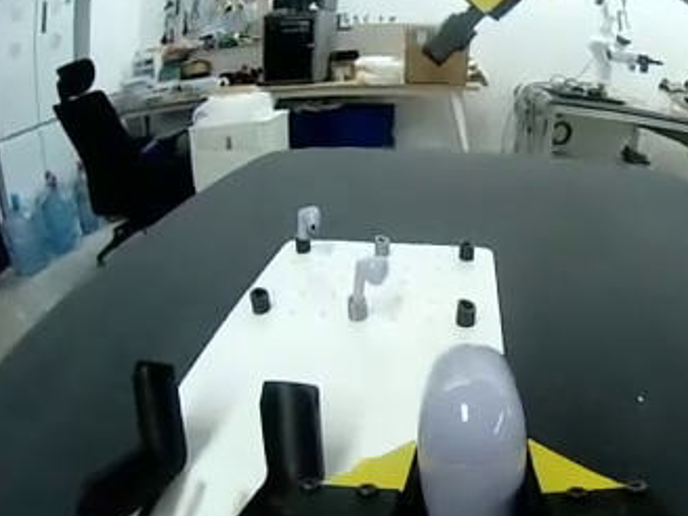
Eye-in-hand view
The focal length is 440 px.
| the spot at pixel (185,382)/the spot at pixel (548,59) closer to camera | The spot at pixel (185,382) |
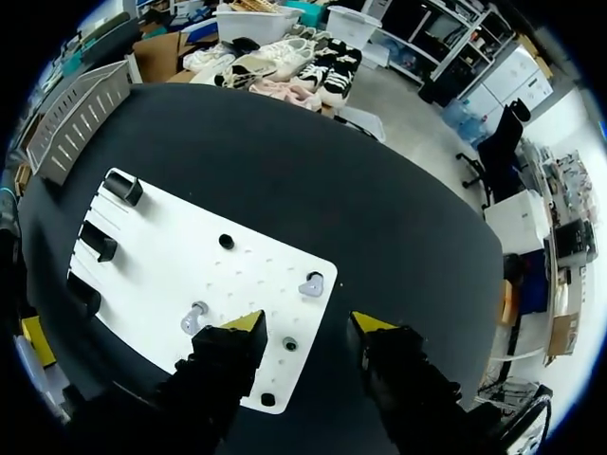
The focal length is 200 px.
| the spot at pixel (174,215)/the spot at pixel (363,275) closer to camera | The spot at pixel (174,215) |
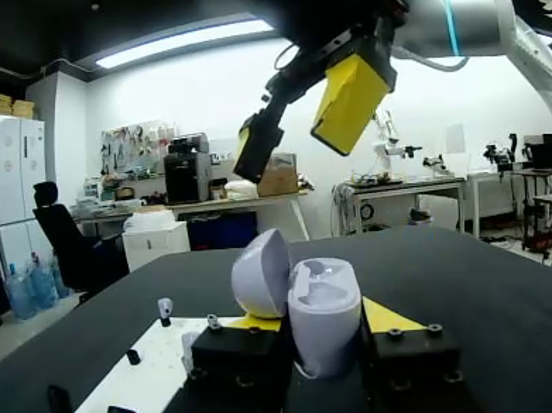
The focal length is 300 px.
| the spot at pixel (360,179)/the spot at pixel (228,134) closer to camera | The spot at pixel (360,179) |
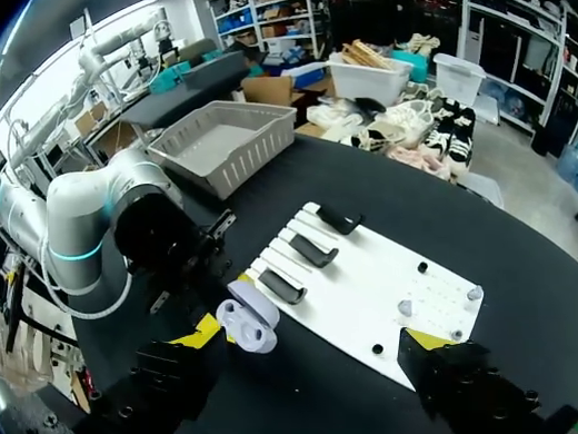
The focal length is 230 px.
| the spot at pixel (261,407)/the spot at pixel (128,208) closer to camera | The spot at pixel (128,208) |
